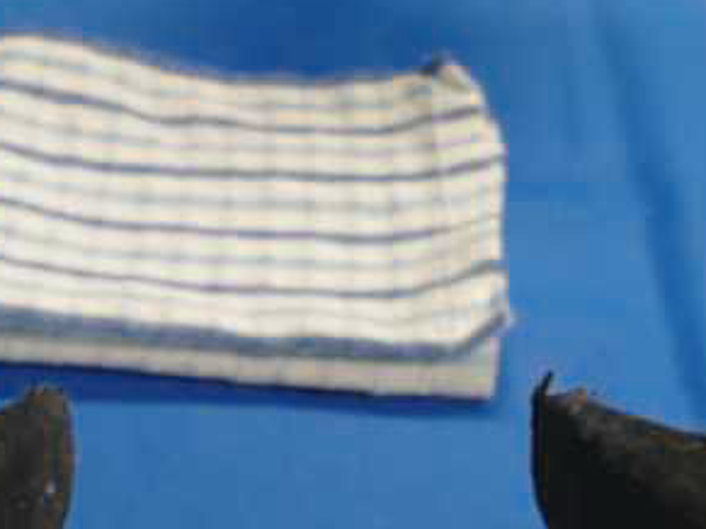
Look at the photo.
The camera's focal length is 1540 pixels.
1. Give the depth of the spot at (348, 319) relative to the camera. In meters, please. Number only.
0.449
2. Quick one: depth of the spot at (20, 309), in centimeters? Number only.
43.8
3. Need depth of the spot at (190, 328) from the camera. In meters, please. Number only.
0.441
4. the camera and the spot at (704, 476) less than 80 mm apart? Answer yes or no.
no
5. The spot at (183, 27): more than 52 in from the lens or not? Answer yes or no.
no
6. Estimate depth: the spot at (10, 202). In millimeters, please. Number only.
481
